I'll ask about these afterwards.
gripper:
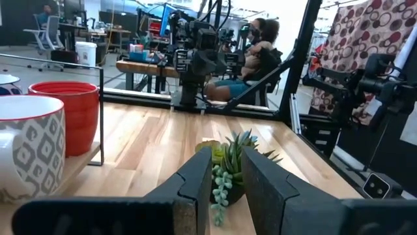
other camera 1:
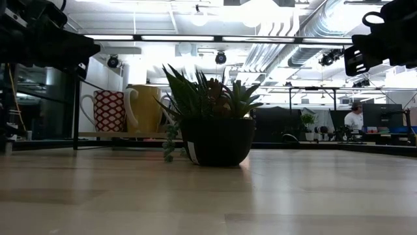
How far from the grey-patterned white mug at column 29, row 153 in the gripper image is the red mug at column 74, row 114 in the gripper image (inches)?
3.7
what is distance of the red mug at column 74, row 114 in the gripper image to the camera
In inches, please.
11.6
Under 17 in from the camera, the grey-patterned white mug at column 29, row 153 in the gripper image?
Yes.
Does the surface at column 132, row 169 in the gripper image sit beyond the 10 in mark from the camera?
Yes.
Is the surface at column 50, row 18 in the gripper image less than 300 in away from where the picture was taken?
Yes.
